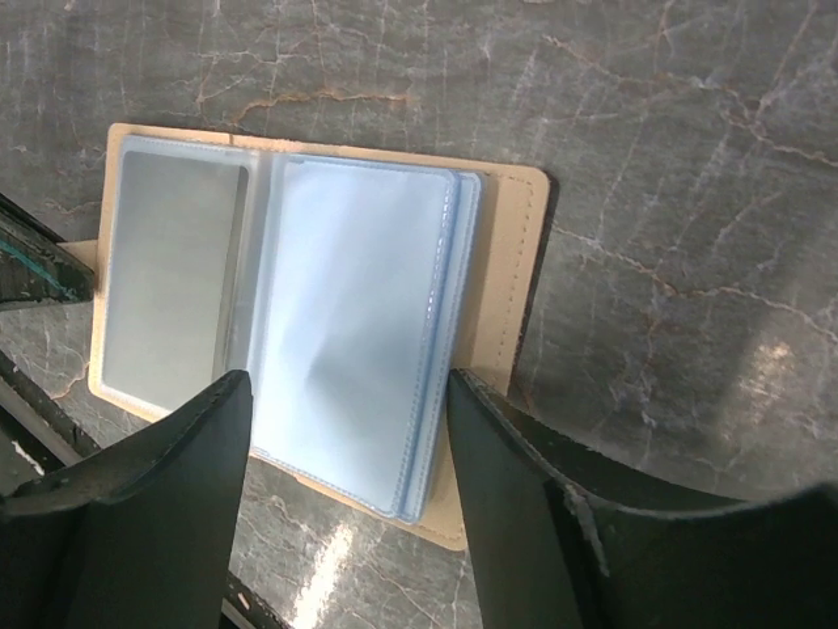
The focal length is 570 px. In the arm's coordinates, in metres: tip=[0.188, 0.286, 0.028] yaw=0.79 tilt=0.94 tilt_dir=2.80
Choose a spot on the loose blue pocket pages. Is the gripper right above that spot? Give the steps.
Loose blue pocket pages: pixel (358, 328)
Spot straight below the gripper: (370, 374)
Error right in the image: about -0.004 m
Error up in the image: about 0.013 m
Image right, in the arm's axes = (cos(yaw), sin(yaw)) = (cos(0.79), sin(0.79)) = (0.704, 0.710)
Image up, in the arm's axes = (-sin(yaw), cos(yaw)) = (-0.710, 0.704)
Move = error right * image right + error up * image up = -0.004 * (0.704, 0.710) + 0.013 * (-0.710, 0.704) = (-0.012, 0.006) m
New position = tip + move = (0.188, 0.286) + (-0.012, 0.006) = (0.176, 0.292) m
Length of the move = sqrt((-0.012)^2 + 0.006^2) = 0.013 m
Lined up (within 0.02 m)? 0.013 < 0.02, so yes
